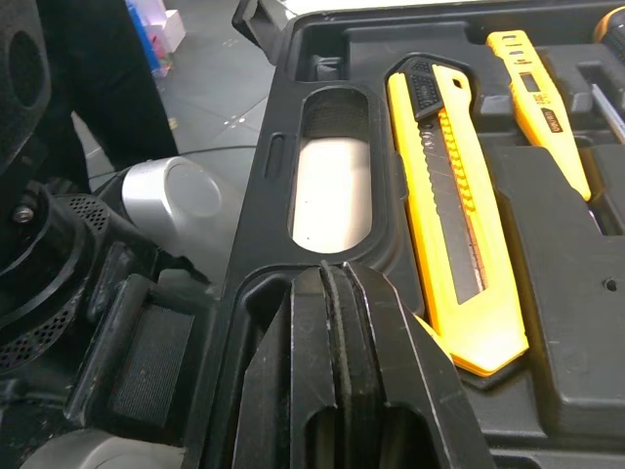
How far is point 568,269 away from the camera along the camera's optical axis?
3.87 inches

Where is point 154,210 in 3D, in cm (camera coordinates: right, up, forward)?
(-12.7, 2.2, 30.4)

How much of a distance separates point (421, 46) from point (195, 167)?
8.96 inches

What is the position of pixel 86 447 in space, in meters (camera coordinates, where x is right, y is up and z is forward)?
(-0.119, -0.110, 0.198)

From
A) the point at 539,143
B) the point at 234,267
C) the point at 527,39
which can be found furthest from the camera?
the point at 527,39

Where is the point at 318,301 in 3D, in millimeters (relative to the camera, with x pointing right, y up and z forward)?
(1, -12, 73)

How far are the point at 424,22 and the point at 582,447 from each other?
0.184 m

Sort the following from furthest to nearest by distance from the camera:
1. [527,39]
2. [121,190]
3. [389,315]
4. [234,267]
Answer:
[121,190] → [527,39] → [234,267] → [389,315]

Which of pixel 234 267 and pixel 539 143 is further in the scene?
pixel 539 143

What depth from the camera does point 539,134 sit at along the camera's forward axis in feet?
0.443

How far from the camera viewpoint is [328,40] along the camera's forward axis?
0.638 ft

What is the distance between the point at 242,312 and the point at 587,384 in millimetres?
80

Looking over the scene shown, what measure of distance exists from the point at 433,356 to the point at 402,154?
0.088 metres

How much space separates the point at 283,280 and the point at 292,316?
0.034 meters

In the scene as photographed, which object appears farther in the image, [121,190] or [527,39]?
[121,190]

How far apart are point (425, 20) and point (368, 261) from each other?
0.145 m

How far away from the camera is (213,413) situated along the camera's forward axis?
0.084 m

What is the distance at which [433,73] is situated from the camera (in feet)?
0.538

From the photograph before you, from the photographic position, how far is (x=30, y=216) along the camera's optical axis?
0.611ft

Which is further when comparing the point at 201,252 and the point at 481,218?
the point at 201,252

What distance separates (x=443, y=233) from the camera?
11.3cm

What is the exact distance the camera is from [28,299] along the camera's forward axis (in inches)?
7.59

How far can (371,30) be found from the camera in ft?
0.604
